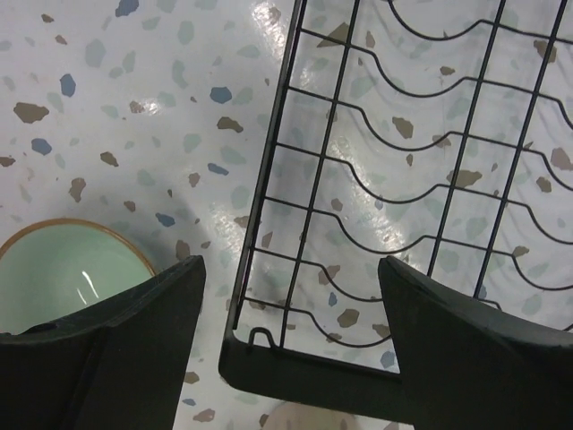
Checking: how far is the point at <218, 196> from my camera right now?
270 mm.
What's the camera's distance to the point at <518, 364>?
57 mm.
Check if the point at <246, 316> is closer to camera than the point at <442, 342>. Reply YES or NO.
NO.
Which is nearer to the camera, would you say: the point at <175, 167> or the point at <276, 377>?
The point at <276, 377>.
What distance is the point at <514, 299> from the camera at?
276 mm.
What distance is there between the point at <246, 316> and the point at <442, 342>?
221 mm.
